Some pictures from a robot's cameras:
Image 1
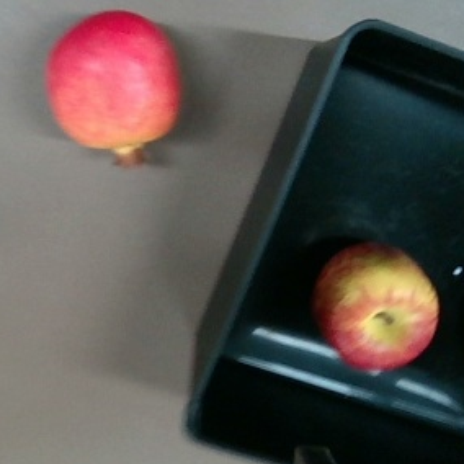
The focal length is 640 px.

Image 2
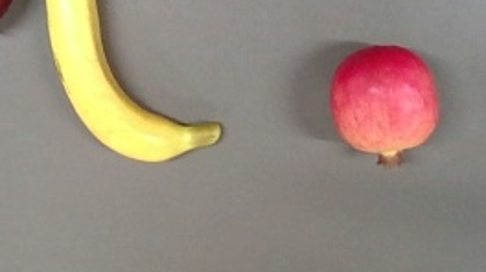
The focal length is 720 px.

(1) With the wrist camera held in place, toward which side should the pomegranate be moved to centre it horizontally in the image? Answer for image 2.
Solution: Left.
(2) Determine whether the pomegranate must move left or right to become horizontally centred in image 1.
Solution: Right.
